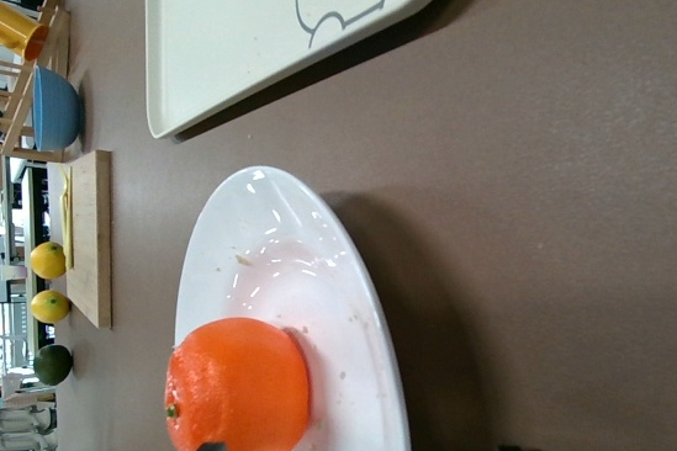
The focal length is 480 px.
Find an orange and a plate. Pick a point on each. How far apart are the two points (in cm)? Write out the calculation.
Orange: at (237, 392), depth ~ 20.5 cm
Plate: at (273, 258), depth ~ 24.4 cm
Offset across the image ~ 6.0 cm
Depth offset = 24.4 - 20.5 = 3.9 cm
Straight-line distance = sqrt(offset across the image**2 + depth offset**2) = sqrt(6.0**2 + 3.9**2) = 7.2 cm
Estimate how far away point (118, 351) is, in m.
0.625
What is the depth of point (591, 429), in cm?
13.3
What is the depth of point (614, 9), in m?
0.124
